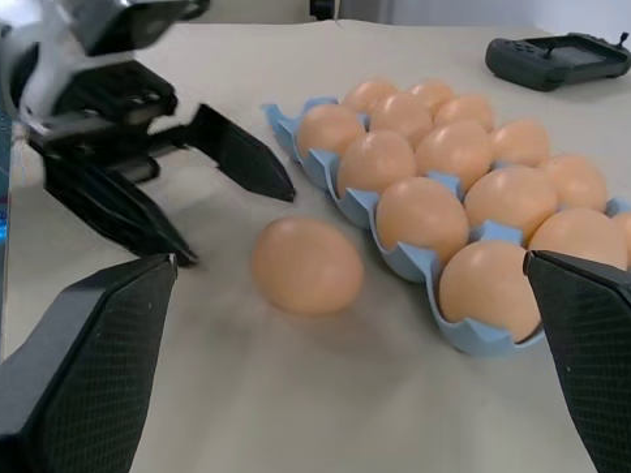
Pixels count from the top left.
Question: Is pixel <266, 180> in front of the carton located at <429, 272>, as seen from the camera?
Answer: No.

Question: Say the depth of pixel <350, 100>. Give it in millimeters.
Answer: 356 millimeters.

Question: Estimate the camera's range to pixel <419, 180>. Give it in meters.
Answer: 0.241 meters.

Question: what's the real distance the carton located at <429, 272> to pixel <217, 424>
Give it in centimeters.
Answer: 10.3 centimeters.

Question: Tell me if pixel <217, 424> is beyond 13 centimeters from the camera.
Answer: Yes.

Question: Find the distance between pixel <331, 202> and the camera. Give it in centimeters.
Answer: 32.6 centimeters.

